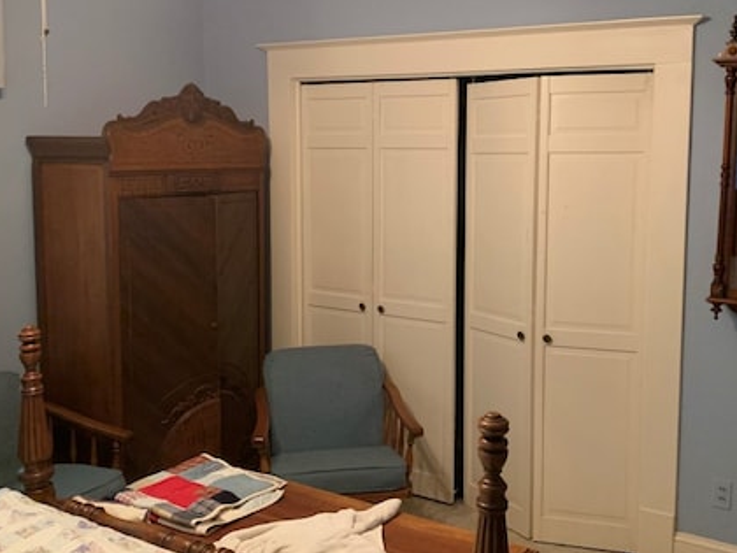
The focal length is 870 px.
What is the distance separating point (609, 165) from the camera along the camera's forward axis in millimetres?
3344

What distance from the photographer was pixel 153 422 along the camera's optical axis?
3550 mm

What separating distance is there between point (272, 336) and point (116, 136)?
1433mm

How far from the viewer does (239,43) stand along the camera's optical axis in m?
4.20

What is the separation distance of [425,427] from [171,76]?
2039mm

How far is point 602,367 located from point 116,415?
1.92m

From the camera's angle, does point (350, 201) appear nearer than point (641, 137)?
No

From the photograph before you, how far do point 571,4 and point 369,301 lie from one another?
1.60 m

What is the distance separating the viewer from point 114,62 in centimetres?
385

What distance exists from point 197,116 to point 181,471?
158cm

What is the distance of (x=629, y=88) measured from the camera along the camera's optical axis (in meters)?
3.27

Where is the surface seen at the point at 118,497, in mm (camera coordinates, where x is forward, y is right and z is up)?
(2505, -705, -623)

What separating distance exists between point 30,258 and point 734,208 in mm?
2722

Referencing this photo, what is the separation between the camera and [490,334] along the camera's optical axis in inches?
148

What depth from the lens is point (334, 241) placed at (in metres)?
4.13

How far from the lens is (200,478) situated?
2626 millimetres

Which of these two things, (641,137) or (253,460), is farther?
(253,460)

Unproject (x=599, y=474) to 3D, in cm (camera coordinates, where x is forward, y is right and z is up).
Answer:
(354, 94, -81)

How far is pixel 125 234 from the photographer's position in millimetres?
3361

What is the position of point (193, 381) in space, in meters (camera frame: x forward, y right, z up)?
(3.72, -0.74, -0.44)
